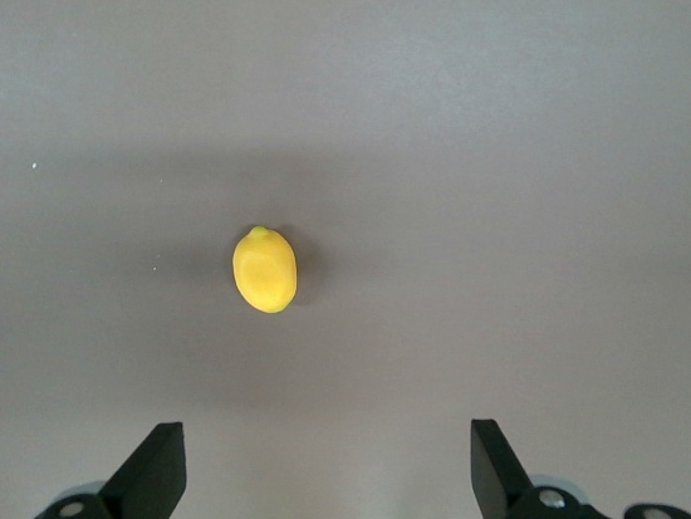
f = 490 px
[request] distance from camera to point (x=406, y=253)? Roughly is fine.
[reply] 52 centimeters
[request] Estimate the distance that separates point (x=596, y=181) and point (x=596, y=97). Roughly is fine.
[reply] 8 centimeters
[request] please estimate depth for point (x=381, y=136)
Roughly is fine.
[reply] 48 centimeters
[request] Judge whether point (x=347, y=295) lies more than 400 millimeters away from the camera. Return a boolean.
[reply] true
